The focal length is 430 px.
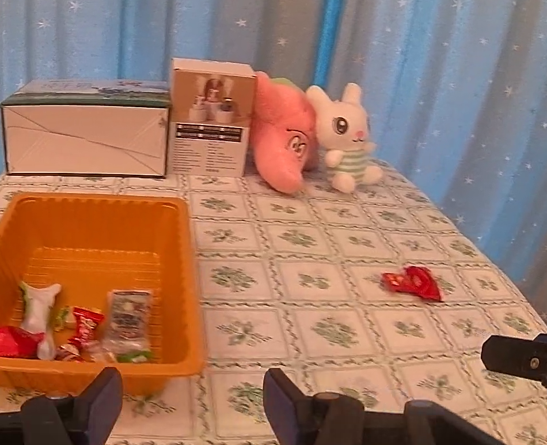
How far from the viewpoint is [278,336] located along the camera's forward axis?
43.5cm

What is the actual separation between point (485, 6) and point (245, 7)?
1.883 feet

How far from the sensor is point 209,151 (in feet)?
2.34

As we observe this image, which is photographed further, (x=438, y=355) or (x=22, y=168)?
(x=22, y=168)

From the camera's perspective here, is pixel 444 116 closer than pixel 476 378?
No

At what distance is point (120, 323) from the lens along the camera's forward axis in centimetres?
37.2

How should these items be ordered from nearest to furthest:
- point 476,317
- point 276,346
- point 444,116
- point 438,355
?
point 276,346 < point 438,355 < point 476,317 < point 444,116

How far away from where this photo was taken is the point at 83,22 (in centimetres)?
85.1

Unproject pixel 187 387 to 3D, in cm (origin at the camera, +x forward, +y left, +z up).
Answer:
(35.5, 7.4, -14.6)

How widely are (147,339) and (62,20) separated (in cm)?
83.6

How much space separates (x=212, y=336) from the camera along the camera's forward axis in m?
0.42

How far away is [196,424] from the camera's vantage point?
32.4 cm

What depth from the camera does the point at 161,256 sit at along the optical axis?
506mm

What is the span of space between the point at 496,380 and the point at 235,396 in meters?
0.31

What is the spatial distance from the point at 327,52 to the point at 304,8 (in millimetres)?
113

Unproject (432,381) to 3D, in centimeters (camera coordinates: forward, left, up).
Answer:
(42.0, -17.7, -16.3)

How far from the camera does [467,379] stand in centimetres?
43.2

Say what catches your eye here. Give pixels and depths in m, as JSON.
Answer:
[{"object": "red snack packet", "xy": [413, 283], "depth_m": 0.557}, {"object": "orange tray", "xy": [91, 214], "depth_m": 0.480}]
